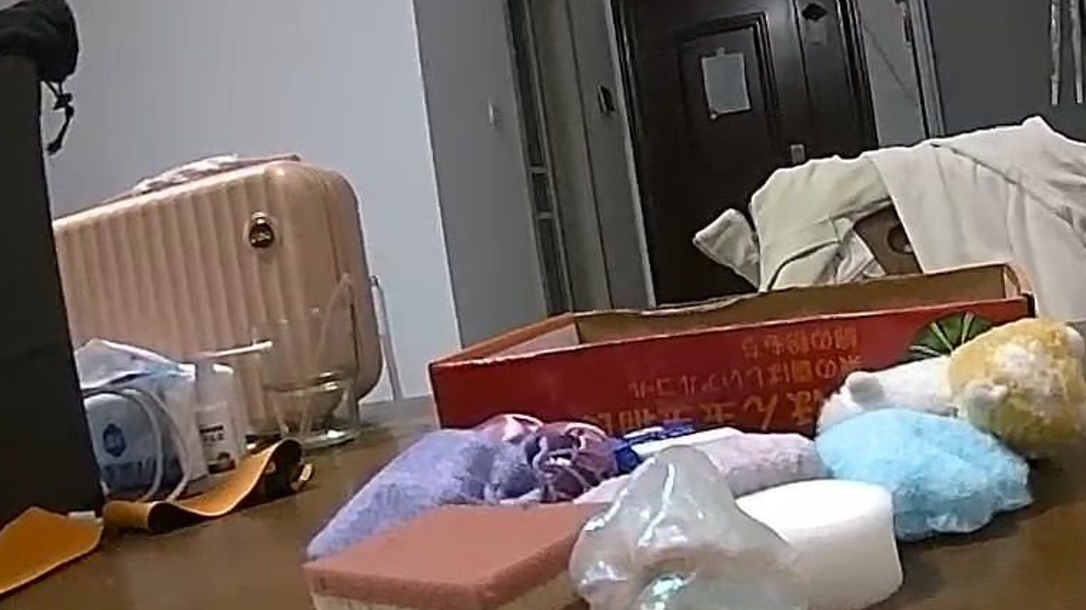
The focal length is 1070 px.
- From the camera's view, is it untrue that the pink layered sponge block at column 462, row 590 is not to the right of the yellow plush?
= no
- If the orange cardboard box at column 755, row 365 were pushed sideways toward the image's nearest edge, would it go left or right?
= right
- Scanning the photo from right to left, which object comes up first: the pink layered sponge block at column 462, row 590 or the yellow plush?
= the yellow plush
